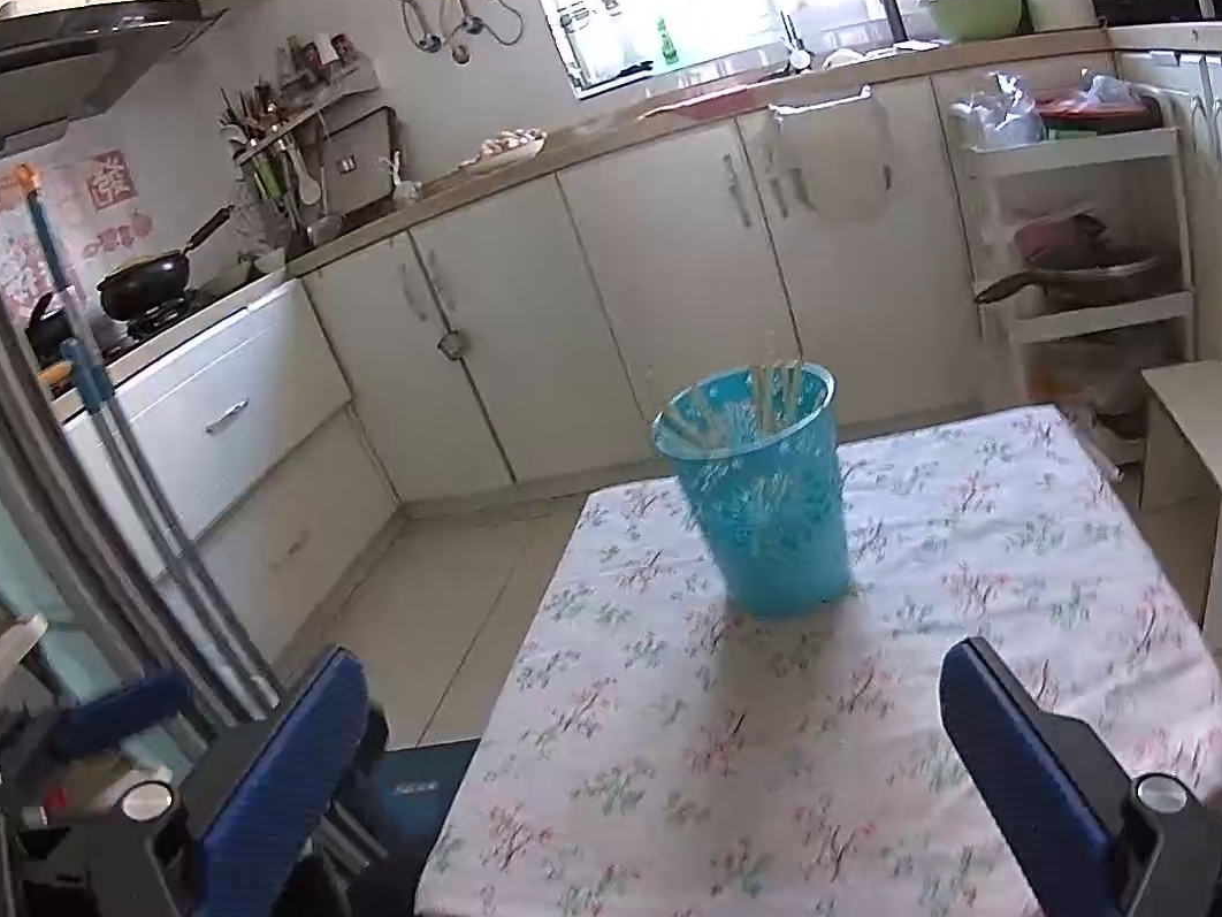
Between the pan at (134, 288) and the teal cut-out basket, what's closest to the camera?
The teal cut-out basket
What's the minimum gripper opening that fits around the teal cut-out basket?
10.7 cm
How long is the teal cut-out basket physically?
19.3 cm
